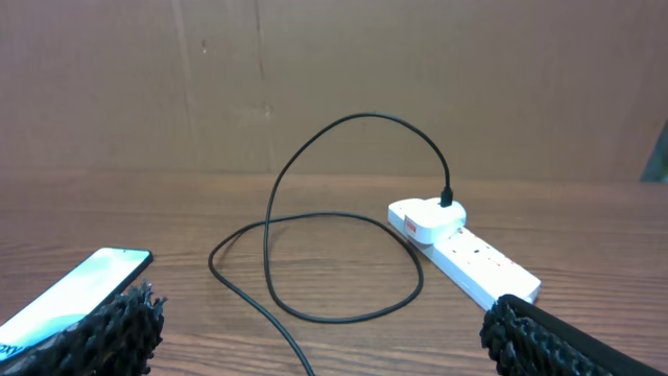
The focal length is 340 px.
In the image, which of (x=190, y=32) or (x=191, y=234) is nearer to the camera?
(x=191, y=234)

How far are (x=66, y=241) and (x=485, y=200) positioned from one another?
613 mm

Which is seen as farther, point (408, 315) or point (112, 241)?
point (112, 241)

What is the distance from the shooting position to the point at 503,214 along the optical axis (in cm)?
49.6

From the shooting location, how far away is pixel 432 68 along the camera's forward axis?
0.551m

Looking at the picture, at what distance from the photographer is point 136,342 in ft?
0.269

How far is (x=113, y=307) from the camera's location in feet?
0.258

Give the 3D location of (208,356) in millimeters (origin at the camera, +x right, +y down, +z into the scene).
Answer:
(-106, 147, 291)

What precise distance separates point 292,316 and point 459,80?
451mm

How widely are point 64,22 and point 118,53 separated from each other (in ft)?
0.325

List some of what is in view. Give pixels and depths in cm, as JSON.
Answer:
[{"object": "charger", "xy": [360, 116], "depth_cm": 58.4}]

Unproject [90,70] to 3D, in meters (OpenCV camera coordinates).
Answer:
(-0.435, -0.210, 0.607)

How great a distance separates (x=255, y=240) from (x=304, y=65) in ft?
1.002

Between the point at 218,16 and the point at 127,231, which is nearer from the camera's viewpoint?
the point at 127,231

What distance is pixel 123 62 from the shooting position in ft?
1.952

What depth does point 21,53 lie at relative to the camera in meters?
0.605

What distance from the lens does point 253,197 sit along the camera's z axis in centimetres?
55.9

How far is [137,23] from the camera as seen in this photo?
567 mm
